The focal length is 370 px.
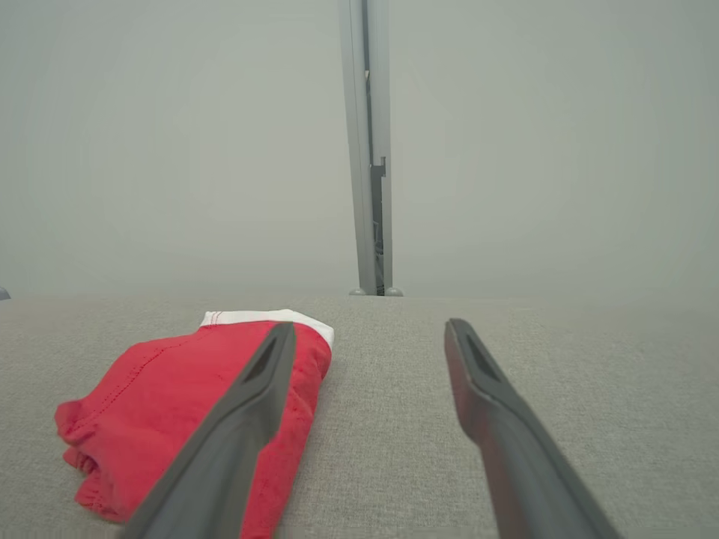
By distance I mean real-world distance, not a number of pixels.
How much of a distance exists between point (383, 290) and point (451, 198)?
0.769 feet

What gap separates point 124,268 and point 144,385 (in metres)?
0.768

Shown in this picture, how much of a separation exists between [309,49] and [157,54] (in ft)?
0.904

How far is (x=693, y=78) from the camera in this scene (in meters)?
0.544

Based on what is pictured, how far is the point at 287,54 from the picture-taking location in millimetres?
641

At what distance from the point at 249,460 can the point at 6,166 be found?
107.8cm

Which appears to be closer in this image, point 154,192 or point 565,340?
point 565,340

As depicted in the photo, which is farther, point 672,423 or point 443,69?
point 443,69

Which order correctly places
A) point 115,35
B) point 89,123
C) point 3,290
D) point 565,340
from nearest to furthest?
1. point 565,340
2. point 115,35
3. point 89,123
4. point 3,290

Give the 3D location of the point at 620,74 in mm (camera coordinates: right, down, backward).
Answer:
(390, -292, -562)

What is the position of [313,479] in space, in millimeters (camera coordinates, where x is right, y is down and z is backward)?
(-28, 127, -215)

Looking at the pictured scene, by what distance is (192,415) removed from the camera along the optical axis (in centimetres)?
19.9

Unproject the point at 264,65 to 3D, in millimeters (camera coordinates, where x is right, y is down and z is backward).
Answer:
(-163, -344, -653)

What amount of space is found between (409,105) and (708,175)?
0.497 metres

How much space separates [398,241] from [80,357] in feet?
1.755

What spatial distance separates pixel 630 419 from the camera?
0.245m

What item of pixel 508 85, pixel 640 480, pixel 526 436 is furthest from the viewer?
pixel 508 85

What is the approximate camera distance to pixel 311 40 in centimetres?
62.8

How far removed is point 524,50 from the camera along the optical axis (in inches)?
22.74

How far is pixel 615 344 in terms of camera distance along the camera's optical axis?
1.095ft

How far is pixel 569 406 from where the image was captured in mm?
259

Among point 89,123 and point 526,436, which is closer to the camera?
point 526,436

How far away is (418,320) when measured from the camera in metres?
0.399
